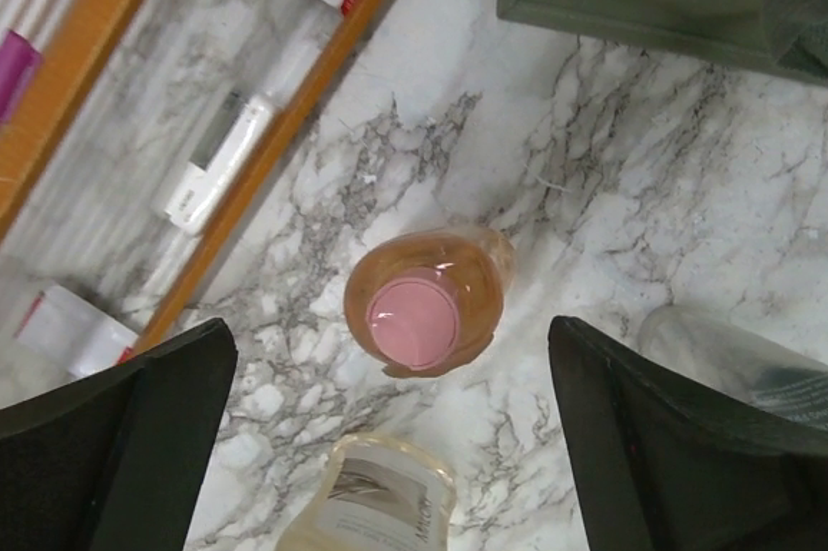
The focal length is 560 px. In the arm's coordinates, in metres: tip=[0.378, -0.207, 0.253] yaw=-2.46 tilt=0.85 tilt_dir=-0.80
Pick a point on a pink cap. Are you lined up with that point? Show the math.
Pink cap: pixel (414, 315)
Where the gripper would land if lowered vertically: (402, 314)
Gap right in the image ≈ 0.004 m
Gap up in the image ≈ 0.000 m
Image right, in the arm's axes = (cos(yaw), sin(yaw)) = (cos(-2.46), sin(-2.46)) = (-0.777, -0.630)
Image up, in the arm's axes = (-sin(yaw), cos(yaw)) = (0.630, -0.777)
Move = gap right * image right + gap up * image up = 0.004 * (-0.777, -0.630) + 0.000 * (0.630, -0.777) = (-0.003, -0.003) m
Target = tip + move = (0.378, -0.207) + (-0.003, -0.003) = (0.375, -0.210) m
Distance to move = sqrt((-0.003)^2 + (-0.003)^2) = 0.004 m
Lined up (within 0.02 m)? 0.004 < 0.02, so yes
